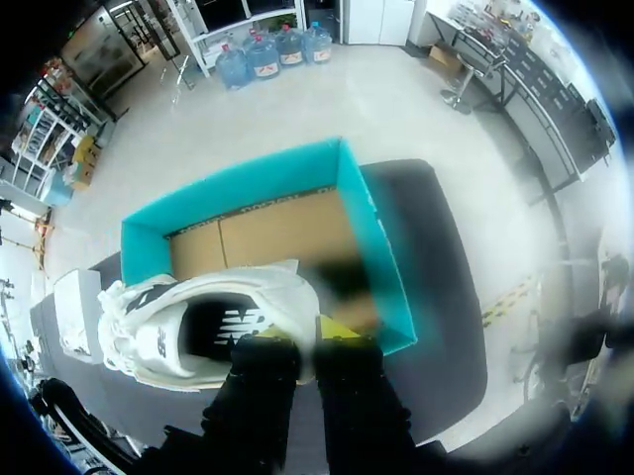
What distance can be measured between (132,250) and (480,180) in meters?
1.946

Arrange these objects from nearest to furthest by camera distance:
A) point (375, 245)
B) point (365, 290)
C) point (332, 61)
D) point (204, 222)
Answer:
point (375, 245) → point (365, 290) → point (204, 222) → point (332, 61)

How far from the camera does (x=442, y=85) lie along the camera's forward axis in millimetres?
1435

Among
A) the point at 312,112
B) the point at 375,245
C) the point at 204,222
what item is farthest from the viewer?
the point at 312,112

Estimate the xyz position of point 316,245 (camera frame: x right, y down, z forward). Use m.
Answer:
(0.011, 0.010, 0.381)

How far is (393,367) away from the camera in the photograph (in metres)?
0.329

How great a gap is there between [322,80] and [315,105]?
0.381 metres

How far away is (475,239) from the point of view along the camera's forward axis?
3.581 feet

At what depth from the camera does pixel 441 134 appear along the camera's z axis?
1.283 meters

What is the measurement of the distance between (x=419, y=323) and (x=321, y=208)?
296 mm

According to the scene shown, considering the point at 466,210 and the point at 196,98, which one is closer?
the point at 466,210

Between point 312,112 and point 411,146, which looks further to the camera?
point 312,112

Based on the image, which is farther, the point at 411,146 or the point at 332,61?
the point at 332,61

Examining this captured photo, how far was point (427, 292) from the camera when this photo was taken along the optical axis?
354 mm

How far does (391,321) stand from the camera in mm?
278

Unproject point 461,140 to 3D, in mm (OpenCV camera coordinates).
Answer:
(1269, -844, 1268)

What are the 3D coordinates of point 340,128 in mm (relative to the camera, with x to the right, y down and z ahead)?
(212, -793, 1318)

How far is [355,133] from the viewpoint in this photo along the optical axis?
130.4 centimetres

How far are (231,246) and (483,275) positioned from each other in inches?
58.76

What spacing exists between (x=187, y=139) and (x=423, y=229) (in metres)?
1.847

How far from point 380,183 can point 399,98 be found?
5.243 ft

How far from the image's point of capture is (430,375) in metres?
0.316

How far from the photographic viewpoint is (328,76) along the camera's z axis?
146.8cm
